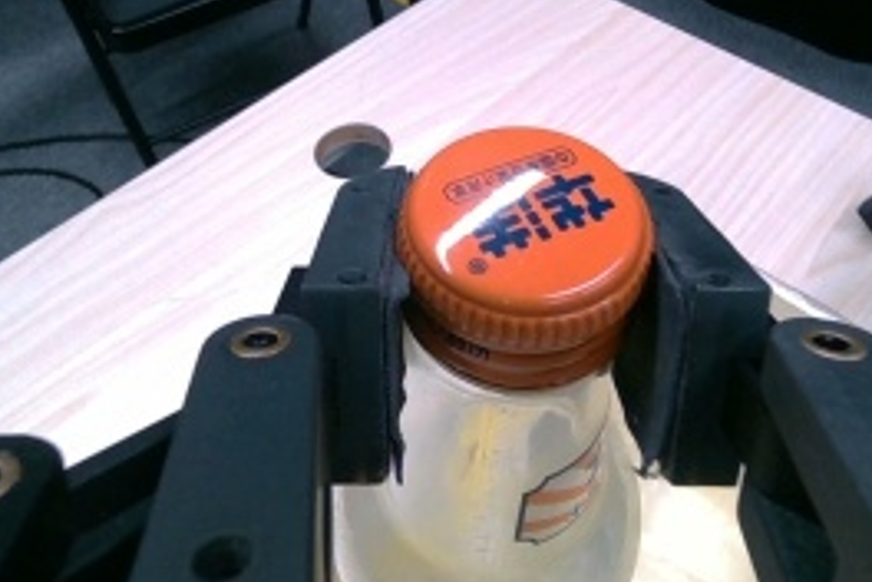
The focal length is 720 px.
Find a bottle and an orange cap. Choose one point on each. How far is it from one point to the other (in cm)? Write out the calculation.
Bottle: at (507, 514), depth ≈ 9.9 cm
Orange cap: at (526, 236), depth ≈ 8.4 cm
Offset in the image plane ≈ 3.9 cm
Depth offset = 9.9 − 8.4 = 1.5 cm
Straight-line distance = √(offset in the image plane² + depth offset²) = √(3.9² + 1.5²) = 4.2 cm
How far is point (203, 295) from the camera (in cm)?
39.7
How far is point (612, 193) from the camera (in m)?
0.089
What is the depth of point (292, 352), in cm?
6.9
